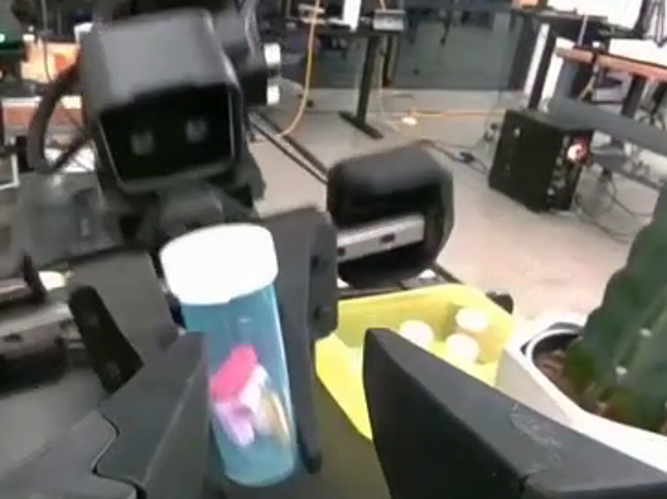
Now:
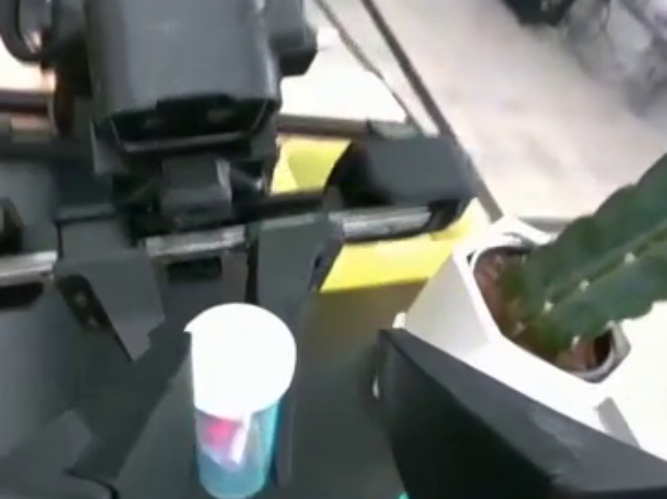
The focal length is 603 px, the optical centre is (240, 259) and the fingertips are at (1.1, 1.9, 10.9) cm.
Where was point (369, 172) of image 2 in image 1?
[347, 177]
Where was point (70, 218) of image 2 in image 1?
[82, 254]
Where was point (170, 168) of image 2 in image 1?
[165, 193]
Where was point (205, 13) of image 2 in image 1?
[171, 35]
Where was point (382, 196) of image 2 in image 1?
[371, 214]
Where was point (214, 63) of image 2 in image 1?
[179, 61]
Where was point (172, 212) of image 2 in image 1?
[169, 227]
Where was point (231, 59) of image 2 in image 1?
[192, 57]
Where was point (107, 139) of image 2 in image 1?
[109, 181]
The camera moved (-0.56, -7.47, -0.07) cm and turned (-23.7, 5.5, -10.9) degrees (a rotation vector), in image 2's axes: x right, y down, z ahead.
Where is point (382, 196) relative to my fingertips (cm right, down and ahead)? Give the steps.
In image 1: (371, 214)
Lens distortion: small
Without the rotation = (371, 214) rotated by (23.7, -5.5, 10.9) degrees = (355, -32)
Parallax in y = -32 - 196 = -228 px
Pixels from centre = -32 - 259 = -291 px
Depth = (focal length * move down - pixels from centre * move ahead) / parallax = (603 * (-7.47) - (-291) * (-0.07)) / (-228) = (-4504.41 - 20.37) / (-228) = -4524.78 / (-228) = 19.8 cm
Right of the camera = (x - centre x) * depth / focal length = (382 - 240) * 19.8 / 603 = 4.7 cm
Down from the camera = (y - centre y) * depth / focal length = (196 - 259) * 19.8 / 603 = -2.1 cm
Offset = (right, down, depth) - fingertips = (4.7, -2.1, 19.8) - (1.1, 1.9, 10.9) = (3.6, -4.0, 8.9) cm
Between the fingers? no
